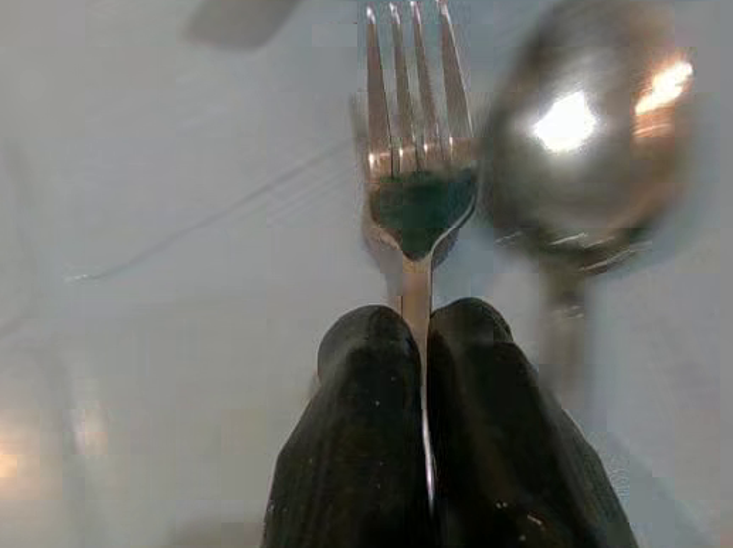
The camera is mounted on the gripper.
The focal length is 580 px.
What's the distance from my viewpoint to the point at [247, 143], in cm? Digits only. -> 13.6
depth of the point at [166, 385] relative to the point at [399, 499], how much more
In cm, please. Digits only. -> 5.0
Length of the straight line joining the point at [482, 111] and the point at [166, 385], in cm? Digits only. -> 8.9
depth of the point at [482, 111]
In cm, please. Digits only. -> 13.0
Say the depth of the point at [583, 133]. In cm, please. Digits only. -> 11.9
